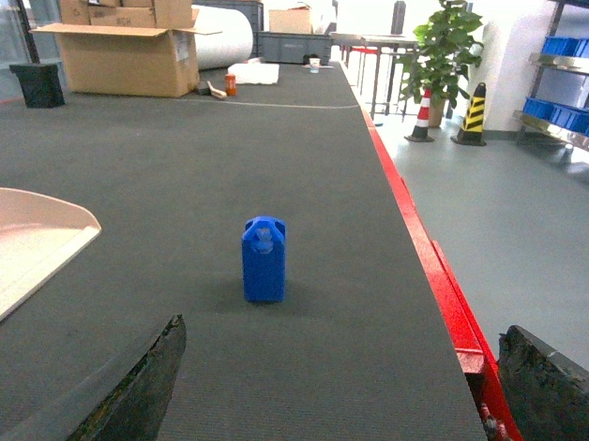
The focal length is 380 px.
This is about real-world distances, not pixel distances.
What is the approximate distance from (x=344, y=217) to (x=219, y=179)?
289mm

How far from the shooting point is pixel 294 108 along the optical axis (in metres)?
1.41

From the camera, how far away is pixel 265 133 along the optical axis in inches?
42.84

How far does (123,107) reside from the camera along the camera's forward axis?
4.427 feet

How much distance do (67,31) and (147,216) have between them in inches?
44.80

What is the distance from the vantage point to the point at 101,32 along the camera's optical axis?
52.84 inches

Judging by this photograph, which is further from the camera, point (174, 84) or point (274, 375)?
point (174, 84)

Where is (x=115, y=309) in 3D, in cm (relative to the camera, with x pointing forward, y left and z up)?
(41.4, 19.7, -9.9)

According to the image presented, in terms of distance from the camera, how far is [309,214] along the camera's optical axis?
643mm

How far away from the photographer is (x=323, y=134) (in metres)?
1.09

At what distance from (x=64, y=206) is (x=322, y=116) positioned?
932mm

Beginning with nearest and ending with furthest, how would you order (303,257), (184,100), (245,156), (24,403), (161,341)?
(161,341) < (24,403) < (303,257) < (245,156) < (184,100)

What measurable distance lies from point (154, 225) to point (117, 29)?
1.12 metres

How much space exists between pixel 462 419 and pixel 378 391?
0.07 meters

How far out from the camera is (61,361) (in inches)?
13.71

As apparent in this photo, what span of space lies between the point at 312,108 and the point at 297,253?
1007 millimetres

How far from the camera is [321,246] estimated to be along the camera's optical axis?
1.789 feet

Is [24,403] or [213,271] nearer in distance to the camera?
[24,403]

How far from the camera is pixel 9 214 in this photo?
542mm

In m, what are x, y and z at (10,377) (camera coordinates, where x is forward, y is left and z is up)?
(0.333, 0.252, -0.140)

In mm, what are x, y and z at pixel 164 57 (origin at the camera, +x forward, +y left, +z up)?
(1450, 496, 625)

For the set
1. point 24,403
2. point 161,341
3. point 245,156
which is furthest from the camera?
point 245,156

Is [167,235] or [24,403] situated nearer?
[24,403]
